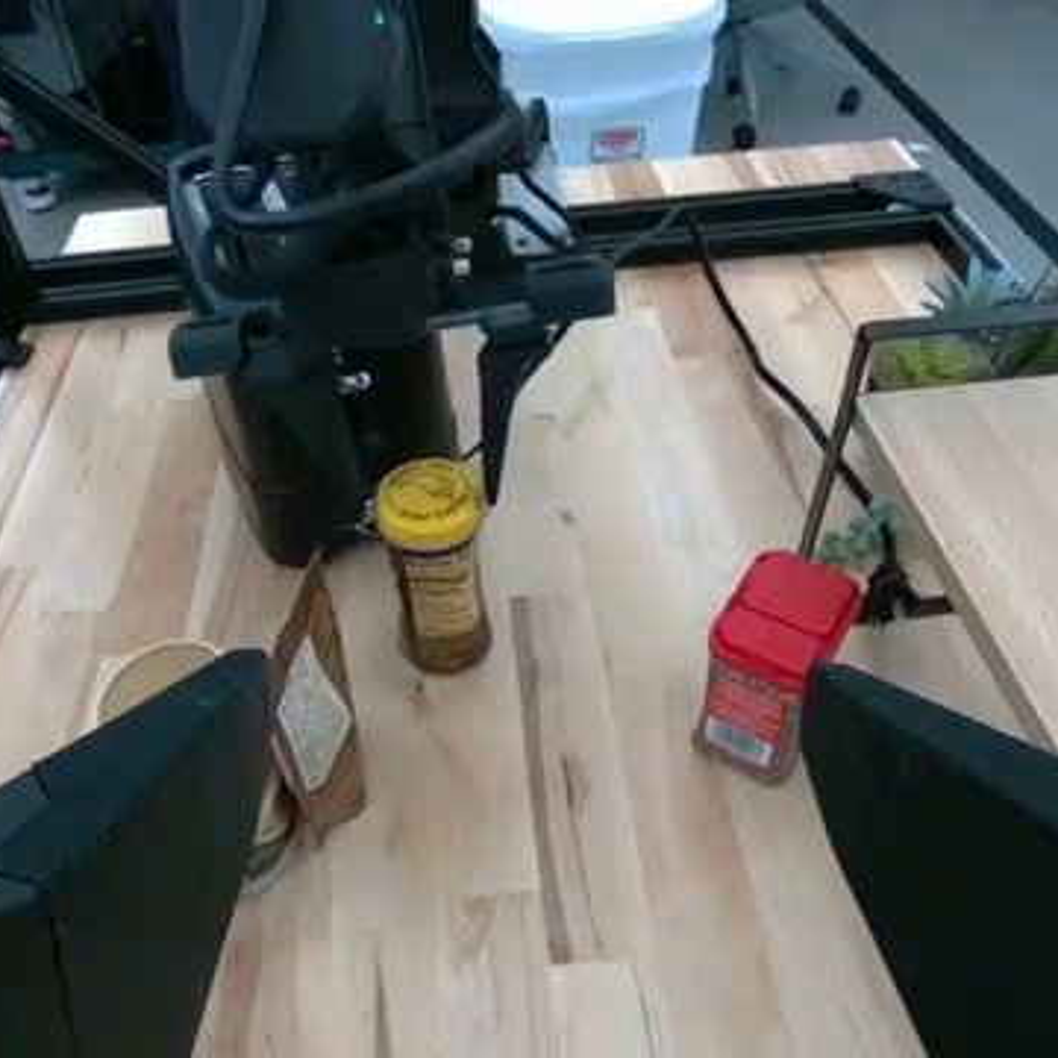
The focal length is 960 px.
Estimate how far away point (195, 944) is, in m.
0.084
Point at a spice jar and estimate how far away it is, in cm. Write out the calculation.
Location: (427, 489)
Endpoints: (392, 568), (477, 563)
Apparent size = sqrt((477 - 392)^2 + (568 - 563)^2) = 85 px
Real size: about 3.9 cm
Depth = focal length * real size / apparent size = 960 * 3.9 / 85 = 44.0 cm
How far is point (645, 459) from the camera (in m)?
0.590
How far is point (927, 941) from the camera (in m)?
0.084
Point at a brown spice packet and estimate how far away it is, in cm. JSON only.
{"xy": [310, 686], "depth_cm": 37.9}
